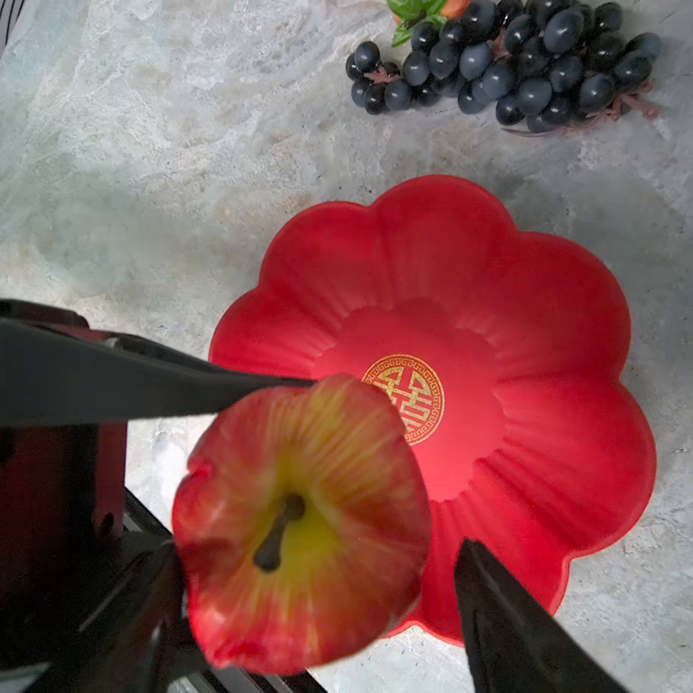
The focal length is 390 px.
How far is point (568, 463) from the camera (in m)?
0.22
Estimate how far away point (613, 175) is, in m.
0.25
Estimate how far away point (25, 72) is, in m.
0.44
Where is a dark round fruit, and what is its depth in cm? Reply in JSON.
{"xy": [534, 92], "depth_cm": 22.5}
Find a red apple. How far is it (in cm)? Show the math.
Location: (303, 528)
Endpoints: (178, 551), (427, 502)
Span in pixels = √((427 - 178)² + (551 - 502)²) = 254 px
Actual span ≈ 5.4 cm
Distance = focal length · actual span / span in pixels = 390 · 5.4 / 254 = 8.3 cm
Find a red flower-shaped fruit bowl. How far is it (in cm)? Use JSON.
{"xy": [407, 292], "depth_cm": 27.7}
